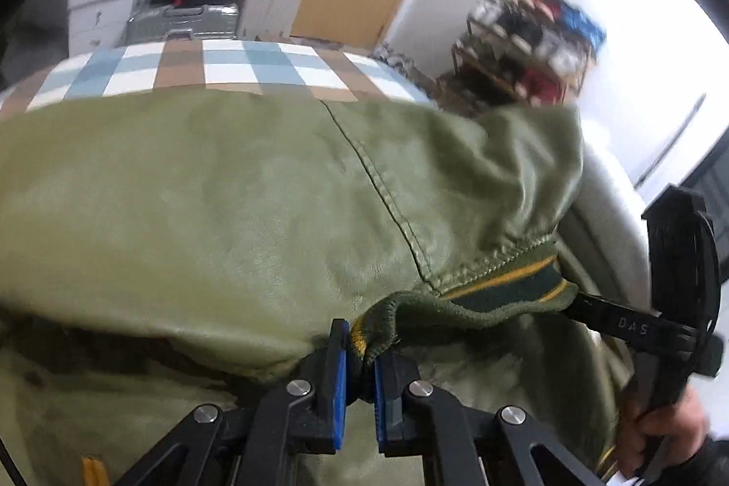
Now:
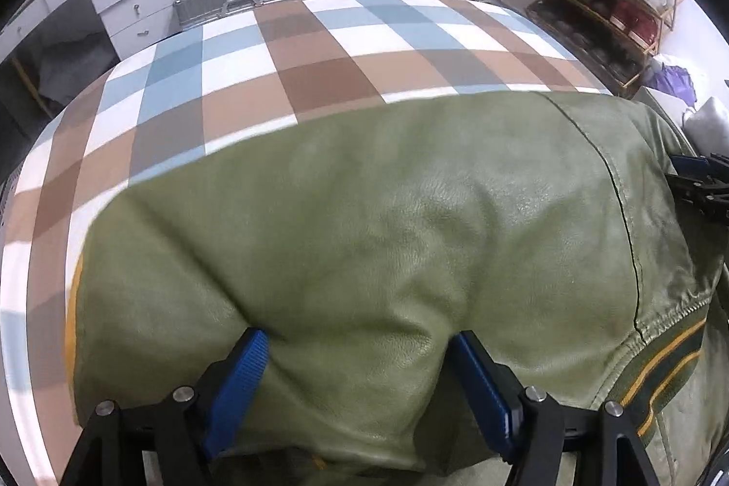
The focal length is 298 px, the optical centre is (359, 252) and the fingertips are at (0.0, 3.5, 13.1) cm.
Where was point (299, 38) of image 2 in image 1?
[182, 67]
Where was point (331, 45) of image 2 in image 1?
[198, 74]
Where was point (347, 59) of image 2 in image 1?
[202, 85]
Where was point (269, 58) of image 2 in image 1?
[153, 78]
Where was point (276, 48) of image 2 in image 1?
[162, 72]
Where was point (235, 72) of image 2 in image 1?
[127, 84]
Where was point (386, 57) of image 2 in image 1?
[232, 85]
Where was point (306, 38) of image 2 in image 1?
[186, 68]
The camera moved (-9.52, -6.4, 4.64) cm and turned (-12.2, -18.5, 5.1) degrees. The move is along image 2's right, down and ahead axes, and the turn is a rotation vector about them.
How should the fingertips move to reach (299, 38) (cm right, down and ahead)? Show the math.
Same point in image 1: (182, 67)
Lens distortion: too large to triangulate
Estimated depth ≈ 22.0 cm
Right of the camera ≈ -5.6 cm
Down from the camera ≈ -19.9 cm
Offset = (right, down, depth) - fingertips = (-5.6, -19.9, 22.0) - (0.0, 3.5, 13.1) = (-5.6, -23.4, 8.9) cm
If I closed now, would that point be between the fingertips? no
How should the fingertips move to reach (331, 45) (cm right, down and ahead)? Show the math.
Same point in image 1: (198, 74)
Lens distortion: too large to triangulate
Estimated depth ≈ 21.5 cm
Right of the camera ≈ -2.5 cm
Down from the camera ≈ -18.2 cm
Offset = (right, down, depth) - fingertips = (-2.5, -18.2, 21.5) - (0.0, 3.5, 13.1) = (-2.5, -21.7, 8.4) cm
If I closed now, would that point be between the fingertips? no
